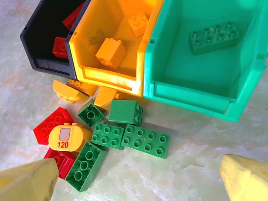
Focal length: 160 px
Seen from the camera, the orange bin located at 79,50 lies at a depth of 251 mm.
For the TCP to aim directly at the orange bin located at 79,50, the required in-plane correction is 88 mm to the left and 38 mm up.
